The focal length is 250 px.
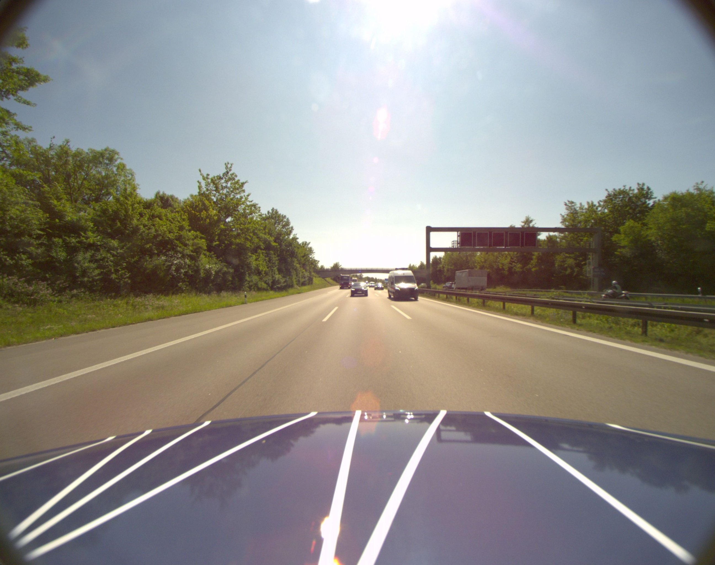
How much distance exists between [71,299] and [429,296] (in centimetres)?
2516

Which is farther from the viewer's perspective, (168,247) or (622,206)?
(622,206)

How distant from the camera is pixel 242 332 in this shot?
891 cm

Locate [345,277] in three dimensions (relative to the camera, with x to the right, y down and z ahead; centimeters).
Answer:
(-313, -183, 6037)

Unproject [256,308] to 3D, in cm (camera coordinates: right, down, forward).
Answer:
(-730, 162, 1780)

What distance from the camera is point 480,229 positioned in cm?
3002

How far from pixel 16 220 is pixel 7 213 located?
0.40 m

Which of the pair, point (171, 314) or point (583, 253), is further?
point (583, 253)

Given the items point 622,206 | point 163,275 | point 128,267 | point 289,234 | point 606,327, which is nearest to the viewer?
point 606,327

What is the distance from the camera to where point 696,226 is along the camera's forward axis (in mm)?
21963

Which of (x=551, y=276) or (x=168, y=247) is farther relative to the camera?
(x=551, y=276)

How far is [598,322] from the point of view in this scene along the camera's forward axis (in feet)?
28.4

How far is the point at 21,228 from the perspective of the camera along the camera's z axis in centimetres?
1064

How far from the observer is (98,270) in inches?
543

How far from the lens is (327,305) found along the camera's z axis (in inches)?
733

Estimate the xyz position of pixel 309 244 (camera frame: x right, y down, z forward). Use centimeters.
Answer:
(-1436, -1199, 7344)

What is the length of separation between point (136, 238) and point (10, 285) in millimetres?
6929

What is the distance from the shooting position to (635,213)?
30.3 m

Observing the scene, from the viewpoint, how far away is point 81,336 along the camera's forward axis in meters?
8.81

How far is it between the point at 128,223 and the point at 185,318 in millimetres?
8338

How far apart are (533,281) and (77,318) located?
54193 mm

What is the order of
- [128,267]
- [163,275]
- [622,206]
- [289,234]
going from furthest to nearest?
[289,234]
[622,206]
[163,275]
[128,267]

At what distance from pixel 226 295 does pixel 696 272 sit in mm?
42379
